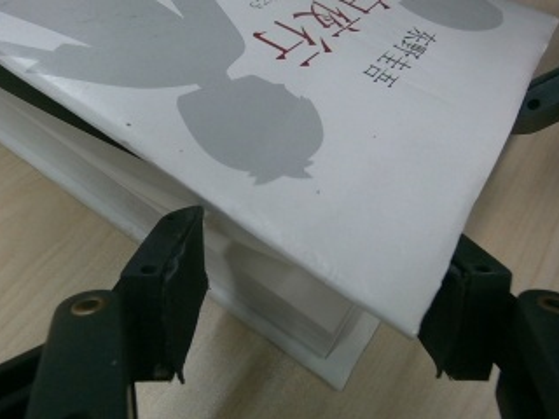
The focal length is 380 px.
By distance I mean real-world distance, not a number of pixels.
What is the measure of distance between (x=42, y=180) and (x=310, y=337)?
0.413ft

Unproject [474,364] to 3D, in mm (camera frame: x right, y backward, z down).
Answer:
(34, -68, 27)

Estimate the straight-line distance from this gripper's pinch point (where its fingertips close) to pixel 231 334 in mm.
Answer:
43

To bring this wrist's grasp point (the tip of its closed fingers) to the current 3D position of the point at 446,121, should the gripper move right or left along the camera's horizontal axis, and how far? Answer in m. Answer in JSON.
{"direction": "right", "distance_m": 0.034}

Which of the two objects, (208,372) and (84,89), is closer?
(84,89)

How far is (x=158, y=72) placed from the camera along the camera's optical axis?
93 mm

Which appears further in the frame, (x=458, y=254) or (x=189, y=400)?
(x=189, y=400)

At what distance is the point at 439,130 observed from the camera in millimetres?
88

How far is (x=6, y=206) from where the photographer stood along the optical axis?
5.85 inches

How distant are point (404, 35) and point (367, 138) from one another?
0.04 metres

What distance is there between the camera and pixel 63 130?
11.0cm

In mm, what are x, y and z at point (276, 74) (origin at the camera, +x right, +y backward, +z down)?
(-1, -94, -34)

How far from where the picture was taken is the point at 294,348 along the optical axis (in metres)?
0.13

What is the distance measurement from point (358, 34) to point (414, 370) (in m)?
0.10

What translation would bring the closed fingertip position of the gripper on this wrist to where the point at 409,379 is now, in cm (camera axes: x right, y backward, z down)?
(3.7, -0.9, 4.7)

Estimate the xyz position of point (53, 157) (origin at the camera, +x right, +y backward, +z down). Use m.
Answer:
(-0.088, -0.142, -0.020)

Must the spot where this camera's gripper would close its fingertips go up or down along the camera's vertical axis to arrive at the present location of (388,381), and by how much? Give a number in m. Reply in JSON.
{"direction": "down", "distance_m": 0.048}

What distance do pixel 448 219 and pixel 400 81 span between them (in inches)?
1.59

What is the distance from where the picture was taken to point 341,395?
0.12 meters

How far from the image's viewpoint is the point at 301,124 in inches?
3.40

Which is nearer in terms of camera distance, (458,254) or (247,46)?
(458,254)

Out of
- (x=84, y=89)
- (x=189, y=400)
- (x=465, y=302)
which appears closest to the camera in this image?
(x=465, y=302)

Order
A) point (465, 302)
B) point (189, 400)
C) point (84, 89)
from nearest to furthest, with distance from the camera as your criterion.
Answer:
point (465, 302), point (84, 89), point (189, 400)

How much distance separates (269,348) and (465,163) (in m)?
0.08

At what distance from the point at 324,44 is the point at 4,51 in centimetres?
8.2

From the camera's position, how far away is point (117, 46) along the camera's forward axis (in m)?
0.10

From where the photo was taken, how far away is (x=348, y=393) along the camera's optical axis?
0.396ft
